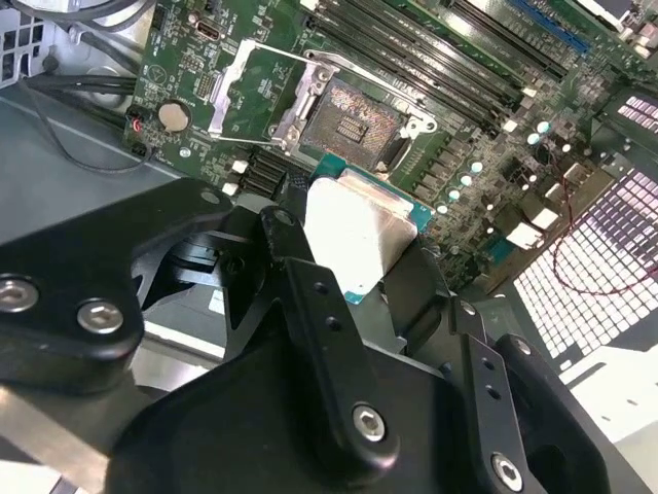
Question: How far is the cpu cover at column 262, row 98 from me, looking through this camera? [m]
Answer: It's roughly 0.276 m from the lens.

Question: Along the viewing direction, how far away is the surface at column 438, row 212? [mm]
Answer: I'd estimate 320 mm.

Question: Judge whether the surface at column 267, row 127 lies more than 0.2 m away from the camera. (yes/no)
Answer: Yes

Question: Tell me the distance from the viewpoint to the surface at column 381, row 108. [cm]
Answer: Close to 27.5 cm.

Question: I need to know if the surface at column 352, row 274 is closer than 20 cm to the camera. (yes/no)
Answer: Yes

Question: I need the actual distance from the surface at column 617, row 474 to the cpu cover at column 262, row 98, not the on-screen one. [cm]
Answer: Around 26.4 cm.

